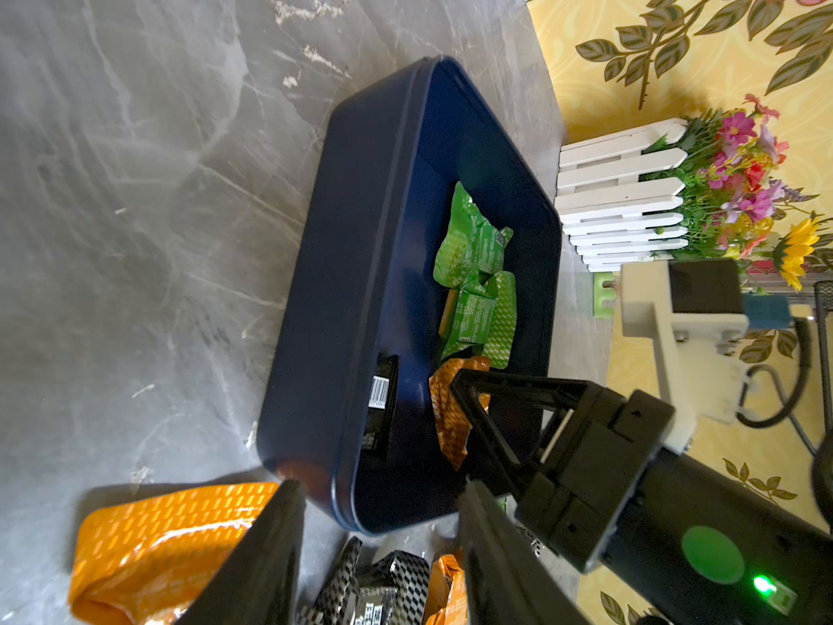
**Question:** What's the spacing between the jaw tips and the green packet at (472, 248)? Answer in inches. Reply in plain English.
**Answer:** I estimate 7.8 in.

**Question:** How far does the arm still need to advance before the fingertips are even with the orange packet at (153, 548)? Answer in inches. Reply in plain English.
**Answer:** Roughly 0.5 in ahead of the tips.

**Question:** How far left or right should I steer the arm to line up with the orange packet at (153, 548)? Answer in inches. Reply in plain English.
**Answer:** I'd say 3.1 in to the left.

